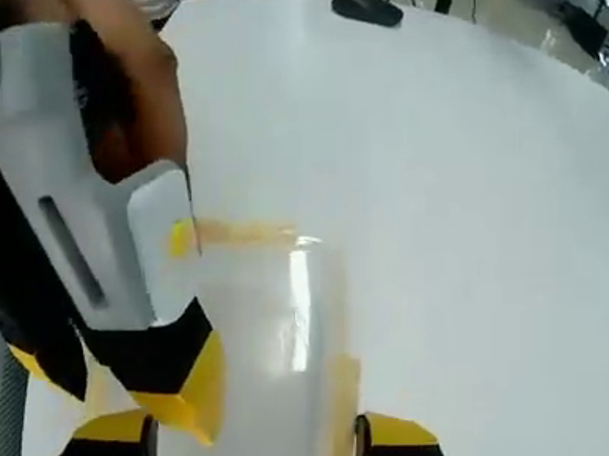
Prompt: Is the distance from the camera to the point at [71, 403] smaller than the distance from the camera to the point at [266, 61]? Write 1 for yes and 0 for no.
Response: 1

Prompt: How far is the point at [275, 380] away from the point at [374, 362]? Report lengths in centimeters.
Response: 6.4 centimetres

Prompt: Which object lies further away from the lens, the point at [275, 380] or the point at [96, 129]?
Response: the point at [275, 380]

Prompt: How far from the camera would you say the point at [374, 362] is? Report lengths in centimeters.
Response: 19.8 centimetres

Prompt: Can you tell me whether the point at [482, 35] or the point at [446, 318] is closer to the camera?
Response: the point at [446, 318]

Prompt: In the actual world, the point at [96, 129] is how far from the point at [482, 35]? Report lengths in centimeters.
Response: 59.0 centimetres

